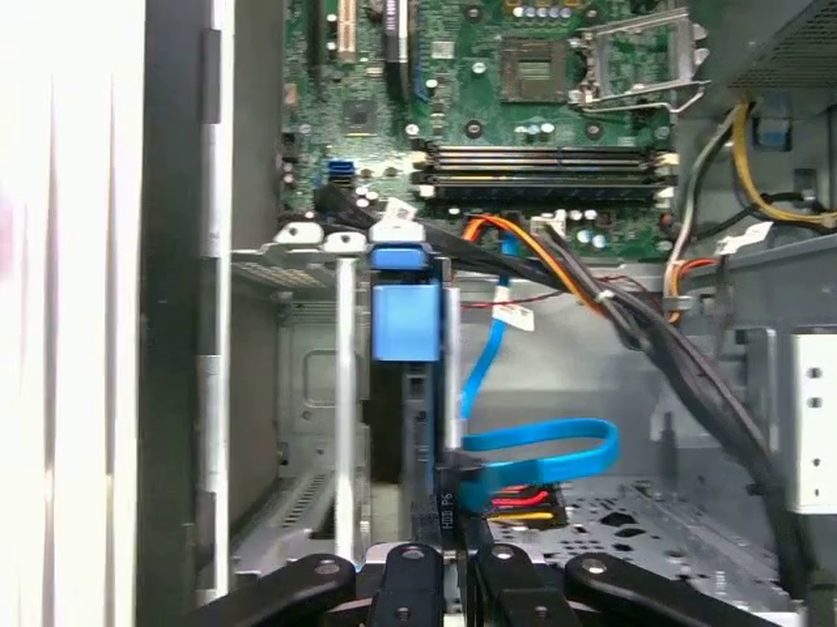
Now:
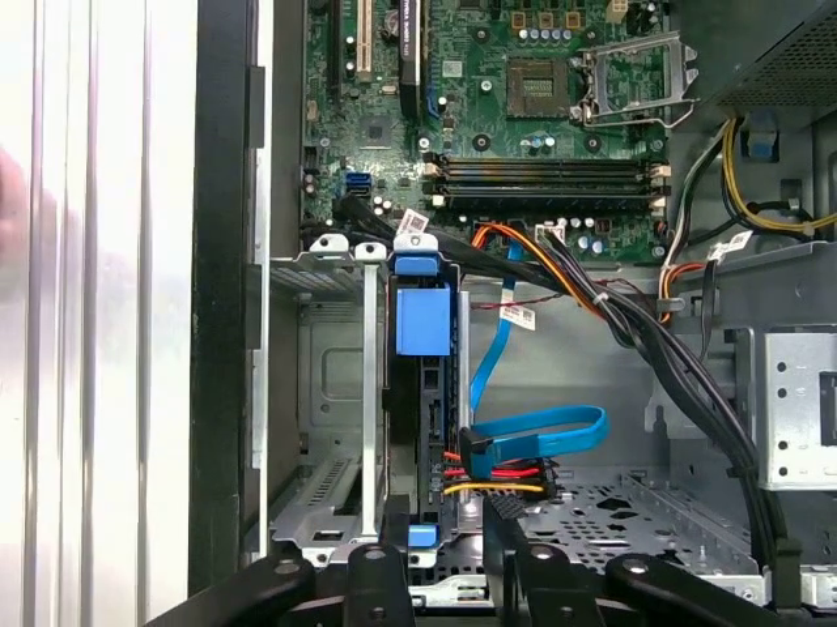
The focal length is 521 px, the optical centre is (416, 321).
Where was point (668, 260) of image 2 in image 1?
[676, 255]
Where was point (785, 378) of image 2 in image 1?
[819, 385]
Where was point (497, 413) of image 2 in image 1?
[492, 422]
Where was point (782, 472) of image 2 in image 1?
[815, 493]
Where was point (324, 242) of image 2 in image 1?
[293, 231]
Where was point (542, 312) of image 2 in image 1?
[539, 312]
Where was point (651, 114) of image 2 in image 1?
[657, 98]
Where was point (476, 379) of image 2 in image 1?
[468, 385]
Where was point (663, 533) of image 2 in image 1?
[674, 555]
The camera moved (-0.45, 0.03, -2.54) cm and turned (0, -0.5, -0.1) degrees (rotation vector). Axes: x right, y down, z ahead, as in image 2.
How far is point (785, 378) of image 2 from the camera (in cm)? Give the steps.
Match in image 1: (819, 385)
Lens distortion: small
Without the rotation = (819, 385) rotated by (0, 0.5, 0.1) degrees = (826, 386)
Shift in x = 826 - 785 = 41 px
Pixels from centre = 826 - 416 = 410 px
Depth = (focal length * move right - pixels from centre * move ahead) / shift = (521 * (-0.45) - 410 * (-2.54)) / 41 = (-234.45 - (-1041.4)) / 41 = 806.95 / 41 = 19.7 cm
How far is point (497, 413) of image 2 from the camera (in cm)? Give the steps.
Match in image 1: (492, 422)
Lens distortion: small
Without the rotation = (492, 422) rotated by (0, 0.5, 0.1) degrees = (496, 422)
Shift in y = 422 - 413 = 9 px, too small to triangulate
Depth by eye ~ 36.1 cm
